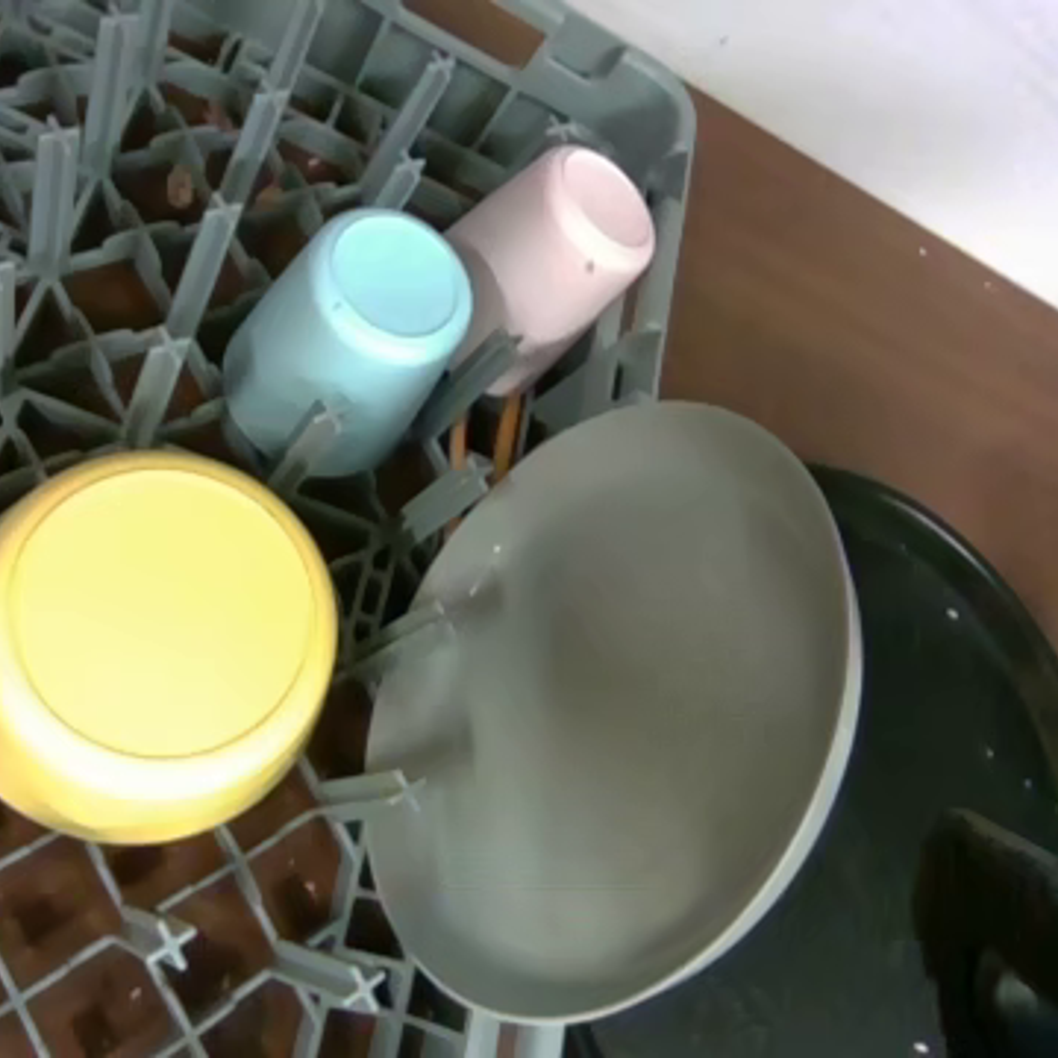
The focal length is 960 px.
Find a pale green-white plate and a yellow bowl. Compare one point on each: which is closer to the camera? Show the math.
Pale green-white plate: at (612, 706), depth ≈ 29.2 cm
Yellow bowl: at (136, 639), depth ≈ 25.4 cm
Compare the depths: 25.4 < 29.2
Closer: yellow bowl
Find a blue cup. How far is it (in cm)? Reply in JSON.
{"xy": [357, 333], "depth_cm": 29.7}
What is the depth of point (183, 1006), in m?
0.315
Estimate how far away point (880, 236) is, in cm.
61.7
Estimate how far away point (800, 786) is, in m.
0.213
